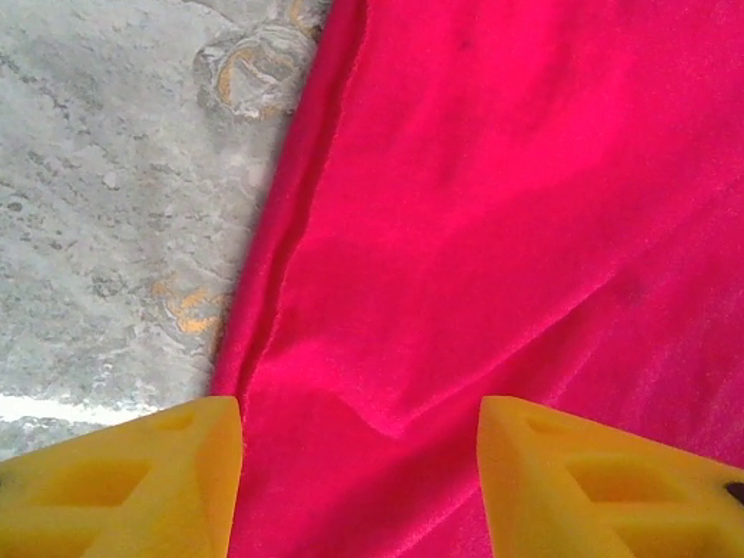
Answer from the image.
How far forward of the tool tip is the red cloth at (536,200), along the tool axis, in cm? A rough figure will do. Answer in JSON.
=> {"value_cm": 10}
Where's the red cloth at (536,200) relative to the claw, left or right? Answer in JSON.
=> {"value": "right"}
